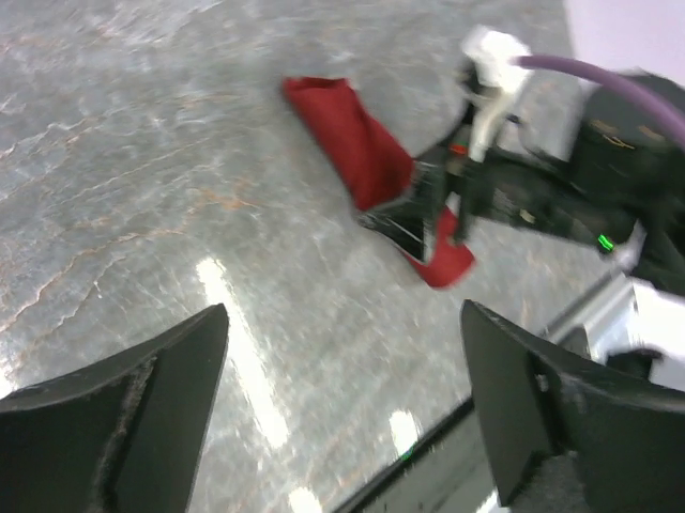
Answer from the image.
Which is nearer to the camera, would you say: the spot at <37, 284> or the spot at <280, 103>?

The spot at <37, 284>.

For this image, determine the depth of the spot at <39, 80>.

Around 26.7 cm.

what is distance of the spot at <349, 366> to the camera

Around 40.4 cm.

